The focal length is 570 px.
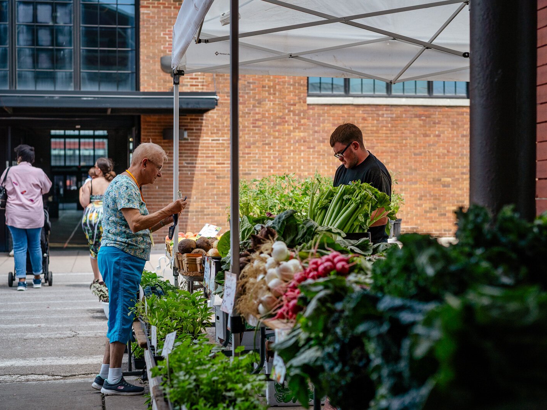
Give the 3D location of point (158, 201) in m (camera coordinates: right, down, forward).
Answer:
(-2.67, -0.09, 13.29)

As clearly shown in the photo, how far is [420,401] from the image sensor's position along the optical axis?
1121 millimetres

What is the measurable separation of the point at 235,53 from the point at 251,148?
10.8m

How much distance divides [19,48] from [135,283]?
35.1 ft

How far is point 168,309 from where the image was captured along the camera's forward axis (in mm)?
3871

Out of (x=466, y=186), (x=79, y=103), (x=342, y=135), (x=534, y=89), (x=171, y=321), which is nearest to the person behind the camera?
(x=534, y=89)

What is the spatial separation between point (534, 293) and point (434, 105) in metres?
13.9

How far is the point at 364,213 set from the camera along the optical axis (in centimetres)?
366

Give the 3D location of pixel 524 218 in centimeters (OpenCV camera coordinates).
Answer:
(97, 5, 217)

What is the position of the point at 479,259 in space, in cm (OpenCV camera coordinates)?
(52, 14, 141)

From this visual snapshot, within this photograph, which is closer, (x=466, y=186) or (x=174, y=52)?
(x=174, y=52)

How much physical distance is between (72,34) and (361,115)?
7.06m

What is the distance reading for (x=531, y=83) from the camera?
85.3 inches

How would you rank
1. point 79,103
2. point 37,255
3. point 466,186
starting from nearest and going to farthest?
point 37,255 → point 79,103 → point 466,186

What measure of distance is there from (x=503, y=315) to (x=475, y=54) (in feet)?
4.84

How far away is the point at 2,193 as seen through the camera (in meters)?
8.89

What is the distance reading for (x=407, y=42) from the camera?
5.63m

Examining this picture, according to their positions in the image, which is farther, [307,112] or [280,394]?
[307,112]

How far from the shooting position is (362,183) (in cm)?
370

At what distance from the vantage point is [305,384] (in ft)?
6.83

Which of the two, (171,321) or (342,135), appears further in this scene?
(342,135)

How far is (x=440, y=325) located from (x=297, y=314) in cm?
120

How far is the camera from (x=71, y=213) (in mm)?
30007
